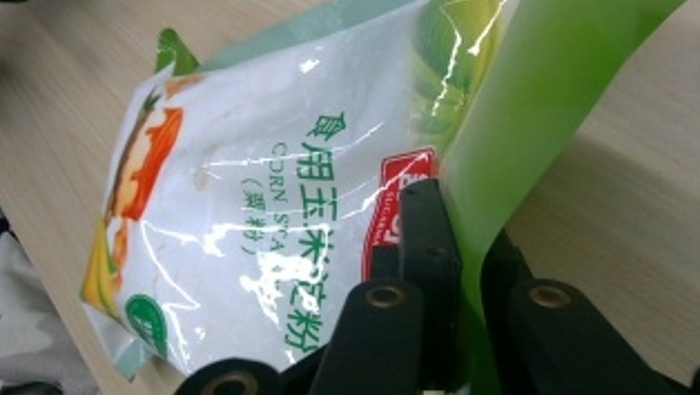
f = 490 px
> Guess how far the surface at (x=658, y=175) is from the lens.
Around 13.9 cm
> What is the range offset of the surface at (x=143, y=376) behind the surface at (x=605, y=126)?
Around 8.1 cm
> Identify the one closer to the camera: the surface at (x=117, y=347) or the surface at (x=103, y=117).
The surface at (x=117, y=347)
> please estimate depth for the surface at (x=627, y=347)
Around 5.7 cm
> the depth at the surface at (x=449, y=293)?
Around 7.9 cm
